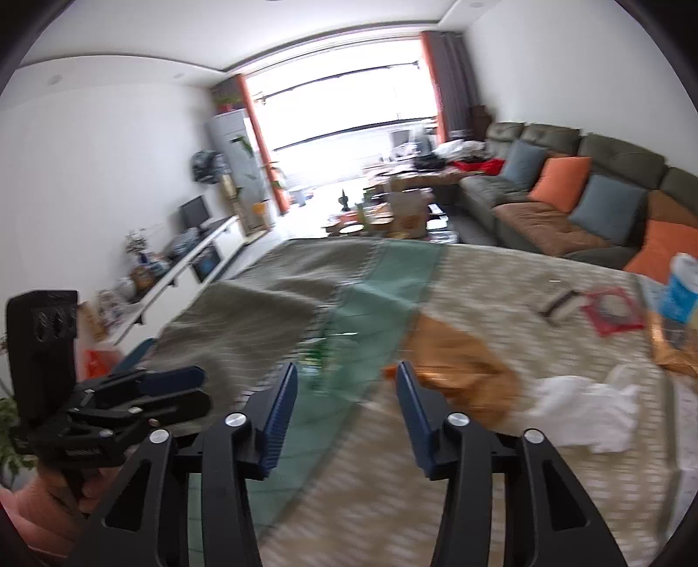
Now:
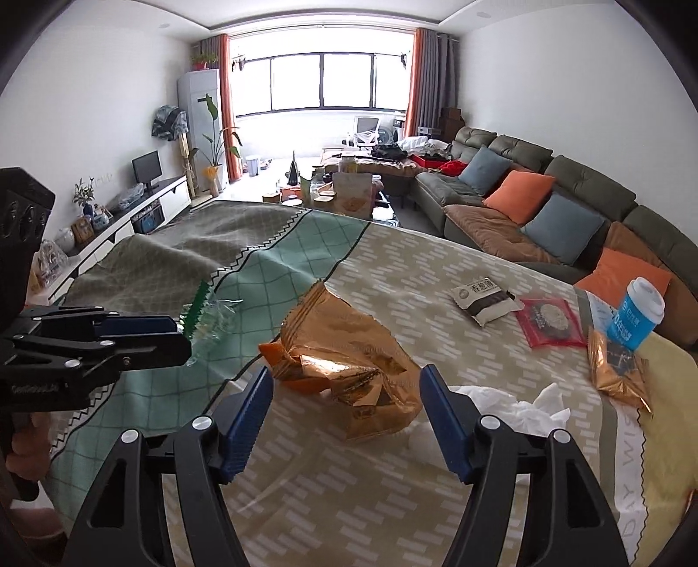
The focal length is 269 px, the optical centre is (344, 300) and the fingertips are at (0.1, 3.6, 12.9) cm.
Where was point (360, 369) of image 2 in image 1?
[471, 377]
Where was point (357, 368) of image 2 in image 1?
[469, 376]
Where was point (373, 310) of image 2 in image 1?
[468, 325]
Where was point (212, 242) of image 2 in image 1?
[304, 282]
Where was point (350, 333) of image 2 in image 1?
[453, 349]
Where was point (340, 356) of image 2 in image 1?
[451, 369]
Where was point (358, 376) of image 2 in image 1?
[471, 383]
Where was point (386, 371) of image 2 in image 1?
[489, 375]
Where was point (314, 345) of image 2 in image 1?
[427, 363]
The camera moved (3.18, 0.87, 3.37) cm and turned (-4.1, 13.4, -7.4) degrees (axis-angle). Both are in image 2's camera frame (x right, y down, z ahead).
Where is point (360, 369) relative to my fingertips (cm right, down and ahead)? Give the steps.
Same point in image 1: (471, 377)
Lens distortion: too large to triangulate
Depth by eye ≈ 13.0 cm
Right of the camera = (x - centre x) · depth / focal length = (360 - 344) · 13.0 / 269 = 0.8 cm
Down from the camera = (y - centre y) · depth / focal length = (369 - 300) · 13.0 / 269 = 3.3 cm
Offset = (right, down, depth) - fingertips = (0.8, 3.3, 13.0) - (0.1, 3.6, 12.9) = (0.7, -0.3, 0.1) cm
Is that point where the fingertips would close? yes
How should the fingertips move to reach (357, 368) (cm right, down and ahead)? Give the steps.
Same point in image 1: (469, 376)
Lens distortion: too large to triangulate
Depth by eye ≈ 13.1 cm
Right of the camera = (x - centre x) · depth / focal length = (357 - 344) · 13.1 / 269 = 0.6 cm
Down from the camera = (y - centre y) · depth / focal length = (368 - 300) · 13.1 / 269 = 3.3 cm
Offset = (right, down, depth) - fingertips = (0.6, 3.3, 13.1) - (0.1, 3.6, 12.9) = (0.5, -0.3, 0.2) cm
Is that point where the fingertips would close? yes
